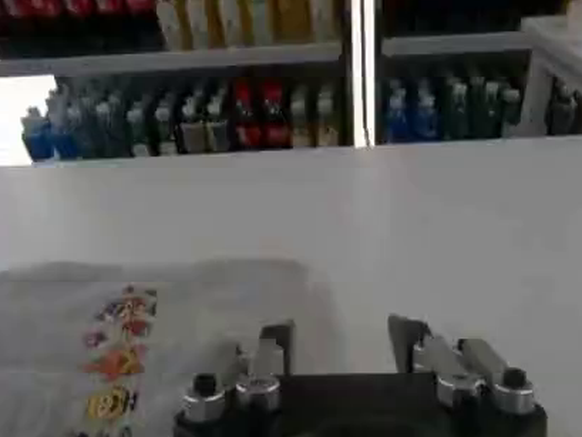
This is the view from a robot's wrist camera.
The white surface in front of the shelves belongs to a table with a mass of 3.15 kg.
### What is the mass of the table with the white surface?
3.15 kg

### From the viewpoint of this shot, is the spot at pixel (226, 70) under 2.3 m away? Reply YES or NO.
YES

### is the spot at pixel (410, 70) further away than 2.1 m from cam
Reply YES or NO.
NO

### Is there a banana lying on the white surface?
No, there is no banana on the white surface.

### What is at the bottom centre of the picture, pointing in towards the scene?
A robot gripper

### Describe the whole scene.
A gripper reaches over a white surface, with a pale grey, fabric-like item with a colourful printed design lying at the lower left. Behind the surface, shelves hold rows of bottles in various colours, and a bright vertical light strip stands among them.

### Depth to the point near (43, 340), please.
0.29 m

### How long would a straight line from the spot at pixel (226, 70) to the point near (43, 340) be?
1.22 m

